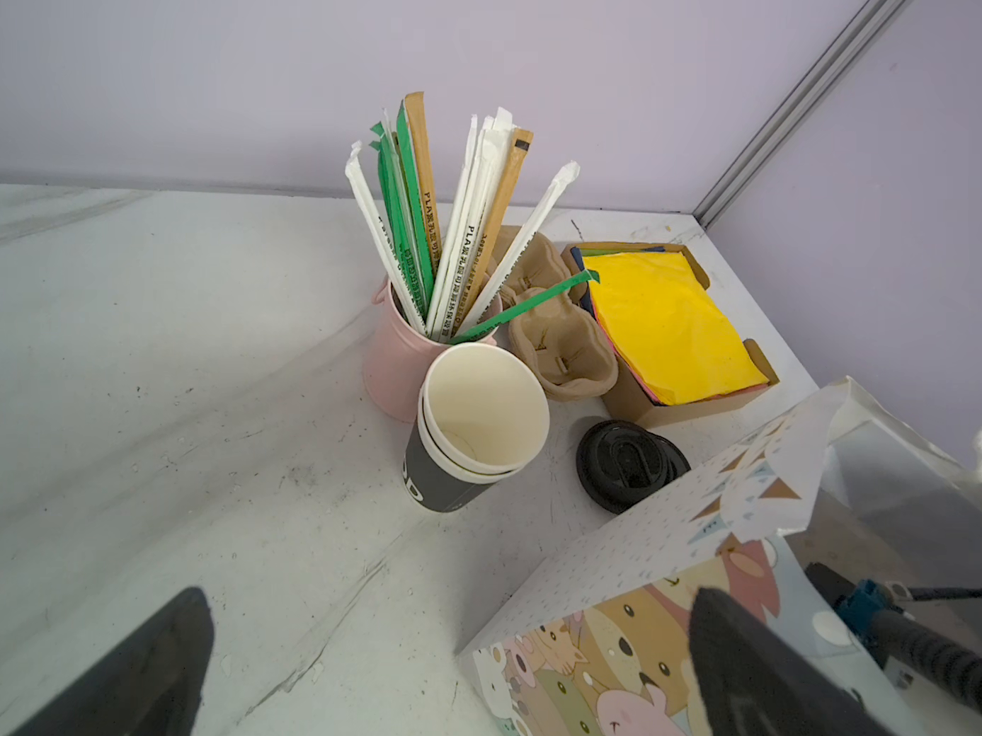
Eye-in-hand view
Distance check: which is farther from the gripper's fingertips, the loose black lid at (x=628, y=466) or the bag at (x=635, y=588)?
loose black lid
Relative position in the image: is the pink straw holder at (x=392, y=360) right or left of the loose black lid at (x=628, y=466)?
left
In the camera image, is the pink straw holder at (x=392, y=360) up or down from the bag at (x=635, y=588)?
up
